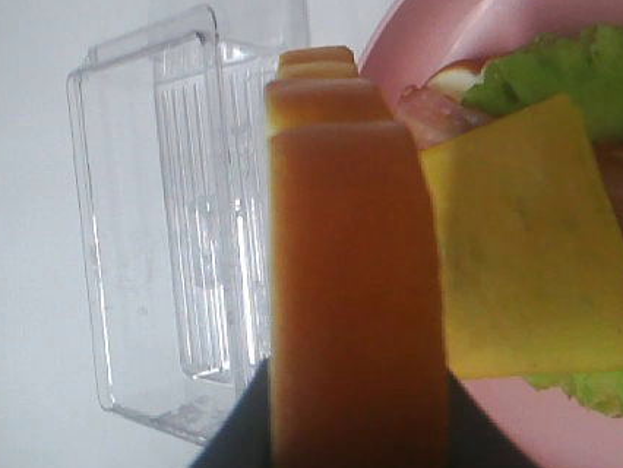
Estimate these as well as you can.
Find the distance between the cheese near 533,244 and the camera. 21.8 centimetres
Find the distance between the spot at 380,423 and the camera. 7.7 centimetres
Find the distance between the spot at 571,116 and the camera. 20.5 centimetres
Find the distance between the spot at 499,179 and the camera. 22.4 centimetres
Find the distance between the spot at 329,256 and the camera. 7.8 centimetres
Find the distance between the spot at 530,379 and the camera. 23.6 centimetres
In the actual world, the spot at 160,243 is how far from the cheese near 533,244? 27.4 centimetres
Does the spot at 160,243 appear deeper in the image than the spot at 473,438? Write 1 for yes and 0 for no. 1
